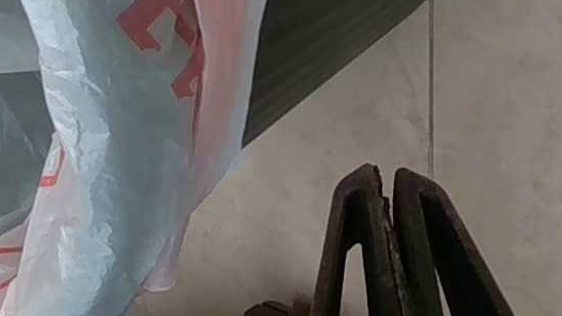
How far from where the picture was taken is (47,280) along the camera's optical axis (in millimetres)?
164

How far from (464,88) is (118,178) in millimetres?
281

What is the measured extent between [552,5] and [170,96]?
0.849 feet

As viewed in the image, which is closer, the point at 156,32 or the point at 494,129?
the point at 156,32

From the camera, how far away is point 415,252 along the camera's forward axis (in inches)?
3.98

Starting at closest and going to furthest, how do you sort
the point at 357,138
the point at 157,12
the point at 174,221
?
the point at 157,12, the point at 174,221, the point at 357,138

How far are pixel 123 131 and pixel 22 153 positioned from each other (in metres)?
0.185

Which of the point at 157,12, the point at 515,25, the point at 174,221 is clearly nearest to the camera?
the point at 157,12

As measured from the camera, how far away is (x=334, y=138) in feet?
1.472

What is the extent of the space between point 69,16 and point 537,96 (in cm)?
29.3

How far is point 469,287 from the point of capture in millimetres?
100

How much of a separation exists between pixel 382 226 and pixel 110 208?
0.062m

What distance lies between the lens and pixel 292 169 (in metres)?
0.482

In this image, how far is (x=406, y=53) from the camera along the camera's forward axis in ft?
1.283

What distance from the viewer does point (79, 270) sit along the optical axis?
0.154m

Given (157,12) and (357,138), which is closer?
(157,12)

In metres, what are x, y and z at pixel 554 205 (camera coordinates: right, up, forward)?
(0.159, -0.027, 0.375)

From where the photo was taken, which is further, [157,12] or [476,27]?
[476,27]

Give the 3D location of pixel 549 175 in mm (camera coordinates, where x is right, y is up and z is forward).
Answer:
(153, -10, 369)

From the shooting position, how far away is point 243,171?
51.5cm

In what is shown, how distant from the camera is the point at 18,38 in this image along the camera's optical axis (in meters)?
0.304

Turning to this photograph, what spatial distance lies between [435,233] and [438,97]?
29.2 cm

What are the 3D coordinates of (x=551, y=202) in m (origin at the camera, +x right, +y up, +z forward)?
(0.158, -0.025, 0.375)
